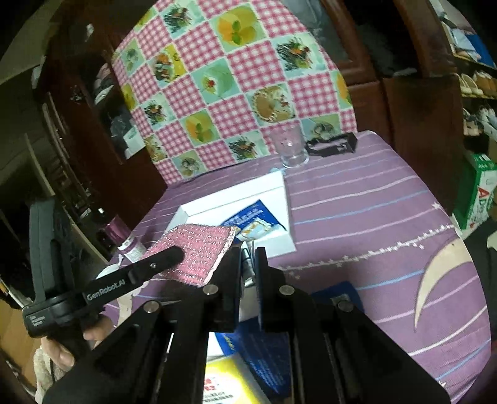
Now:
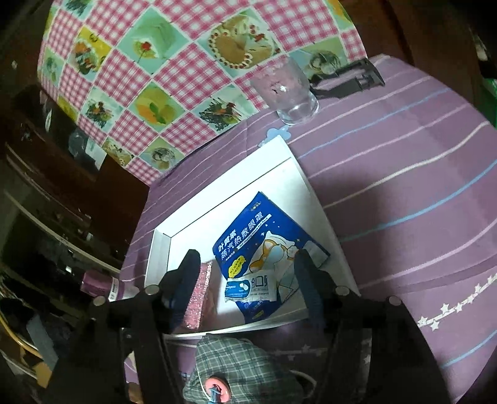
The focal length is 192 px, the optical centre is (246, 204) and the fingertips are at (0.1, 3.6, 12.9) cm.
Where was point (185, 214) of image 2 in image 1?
[203, 204]
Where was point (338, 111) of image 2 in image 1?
[318, 164]
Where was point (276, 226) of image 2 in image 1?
[263, 216]
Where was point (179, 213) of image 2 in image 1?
[198, 203]
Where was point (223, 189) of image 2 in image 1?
[236, 194]
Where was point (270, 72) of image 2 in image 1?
[284, 130]
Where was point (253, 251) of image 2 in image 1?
[246, 226]
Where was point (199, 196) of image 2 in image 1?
[219, 194]
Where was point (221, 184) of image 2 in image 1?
[233, 190]
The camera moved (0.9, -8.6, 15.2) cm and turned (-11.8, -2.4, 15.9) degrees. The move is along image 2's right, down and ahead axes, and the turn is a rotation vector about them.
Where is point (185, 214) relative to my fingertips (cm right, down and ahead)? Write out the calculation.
Same point in image 1: (203, 204)
Lens distortion: small
With the camera's turn undone = (203, 204) rotated by (11.8, 2.4, -15.9) degrees = (207, 175)
Parallax in y = 175 − 214 = -39 px
Pixels from centre = 175 − 204 = -29 px
Depth = (focal length × move down − pixels from centre × move ahead) / parallax = (192 × (-8.6) − (-29) × 15.2) / (-39) = (-1651.2 − (-440.8)) / (-39) = -1210.4 / (-39) = 31.0 cm
Right of the camera ≈ -10.1 cm
Down from the camera ≈ 1.6 cm
Offset = (right, down, depth) − fingertips = (-10.1, 1.6, 31.0) − (0.1, 3.6, 12.9) = (-10.2, -2.0, 18.1) cm
Between the fingers? no
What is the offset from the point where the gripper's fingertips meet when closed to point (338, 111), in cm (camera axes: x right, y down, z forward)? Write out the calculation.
Same point in image 1: (318, 164)
Lens distortion: too large to triangulate
Estimated depth ≈ 23.4 cm
Right of the camera ≈ 13.6 cm
Down from the camera ≈ -13.8 cm
Offset = (right, down, depth) − fingertips = (13.6, -13.8, 23.4) − (0.1, 3.6, 12.9) = (13.5, -17.4, 10.5) cm
Between the fingers? no
